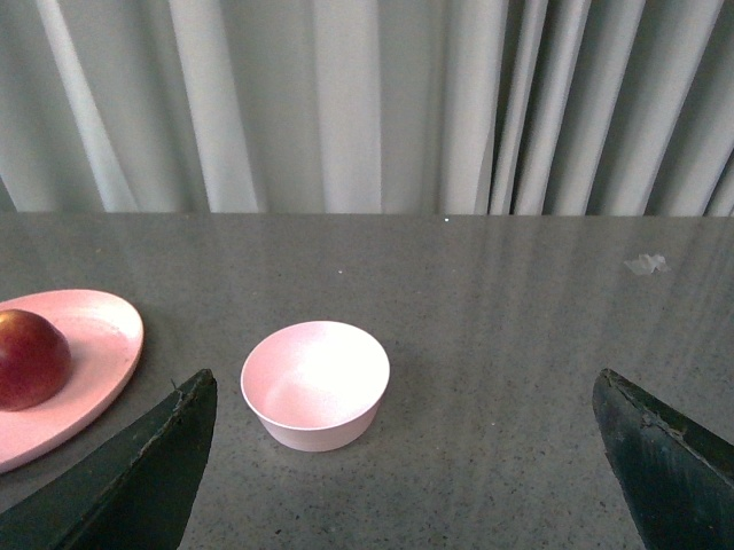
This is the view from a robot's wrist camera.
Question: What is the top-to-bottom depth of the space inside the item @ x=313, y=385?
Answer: 43 mm

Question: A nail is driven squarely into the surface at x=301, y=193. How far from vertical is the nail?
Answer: 88 deg

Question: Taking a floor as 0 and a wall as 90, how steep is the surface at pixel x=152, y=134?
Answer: 87 deg

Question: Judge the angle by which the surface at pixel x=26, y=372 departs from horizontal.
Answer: 78 deg

